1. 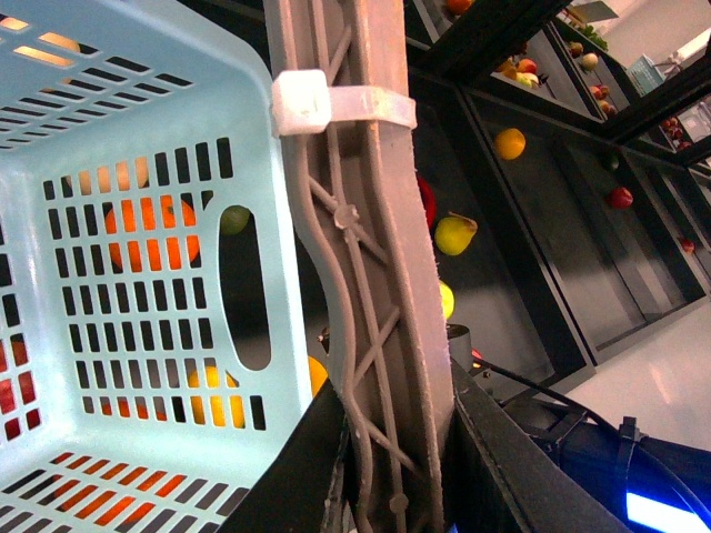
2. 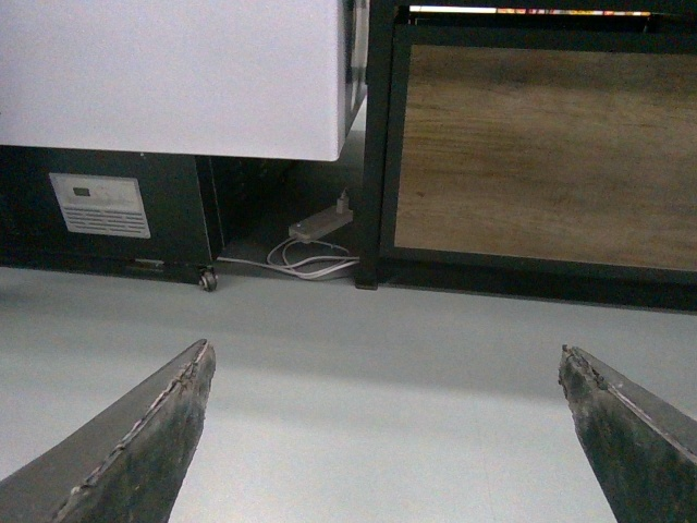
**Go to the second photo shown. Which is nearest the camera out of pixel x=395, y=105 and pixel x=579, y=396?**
Pixel x=579, y=396.

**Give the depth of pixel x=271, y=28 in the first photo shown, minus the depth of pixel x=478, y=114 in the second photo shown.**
-0.75 metres.

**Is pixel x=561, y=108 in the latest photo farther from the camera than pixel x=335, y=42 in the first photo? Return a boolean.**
True

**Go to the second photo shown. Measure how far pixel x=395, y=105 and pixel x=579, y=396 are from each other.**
Approximately 0.81 metres.

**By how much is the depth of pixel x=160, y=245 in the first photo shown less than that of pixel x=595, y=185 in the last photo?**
0.58 metres.

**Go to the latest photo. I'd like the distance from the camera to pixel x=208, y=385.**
Approximately 0.10 metres.

